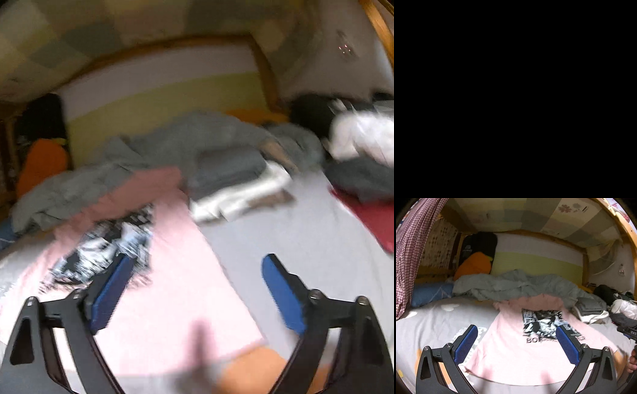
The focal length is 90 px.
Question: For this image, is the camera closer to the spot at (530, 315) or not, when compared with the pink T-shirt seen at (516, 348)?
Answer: no

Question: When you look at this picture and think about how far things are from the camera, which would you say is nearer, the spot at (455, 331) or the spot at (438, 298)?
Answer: spot at (455, 331)

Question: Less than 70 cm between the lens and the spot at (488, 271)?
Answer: no

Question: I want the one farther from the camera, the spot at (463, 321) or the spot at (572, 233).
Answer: spot at (572, 233)

